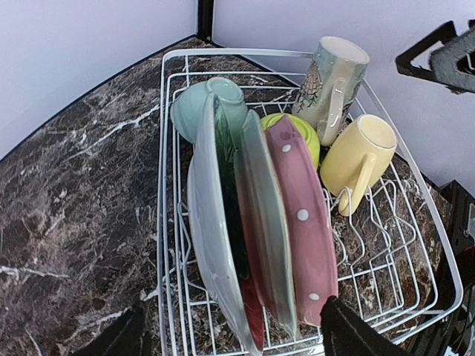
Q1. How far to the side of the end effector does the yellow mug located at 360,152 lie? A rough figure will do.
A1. Right 0.14 m.

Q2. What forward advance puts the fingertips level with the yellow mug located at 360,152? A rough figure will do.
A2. 0.19 m.

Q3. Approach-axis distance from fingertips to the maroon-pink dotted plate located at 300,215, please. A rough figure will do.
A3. 0.06 m.

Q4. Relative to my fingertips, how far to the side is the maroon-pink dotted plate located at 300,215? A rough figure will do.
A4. Right 0.04 m.

